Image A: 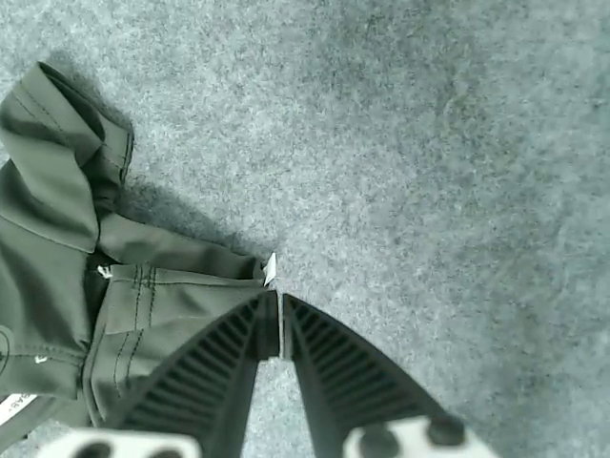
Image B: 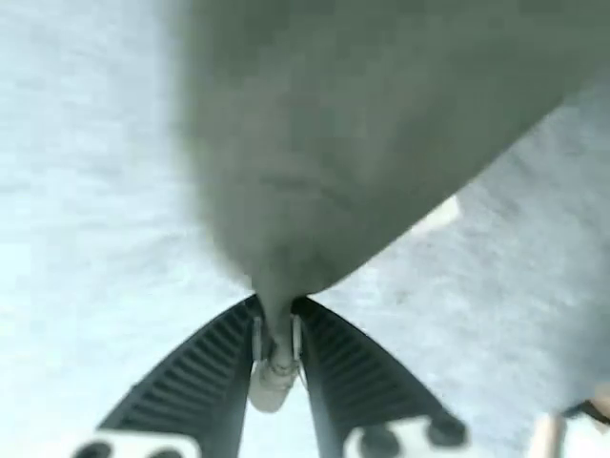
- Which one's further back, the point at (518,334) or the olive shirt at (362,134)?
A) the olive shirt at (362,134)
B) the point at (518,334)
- B) the point at (518,334)
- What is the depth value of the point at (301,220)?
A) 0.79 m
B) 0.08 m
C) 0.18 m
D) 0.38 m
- C) 0.18 m
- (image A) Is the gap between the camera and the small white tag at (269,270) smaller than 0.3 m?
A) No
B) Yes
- B) Yes
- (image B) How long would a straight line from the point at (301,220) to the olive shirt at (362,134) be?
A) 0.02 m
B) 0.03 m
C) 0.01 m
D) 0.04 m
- D) 0.04 m
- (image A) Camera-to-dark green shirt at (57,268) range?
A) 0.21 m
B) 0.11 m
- A) 0.21 m
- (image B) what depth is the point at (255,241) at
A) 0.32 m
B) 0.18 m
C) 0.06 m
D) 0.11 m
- B) 0.18 m
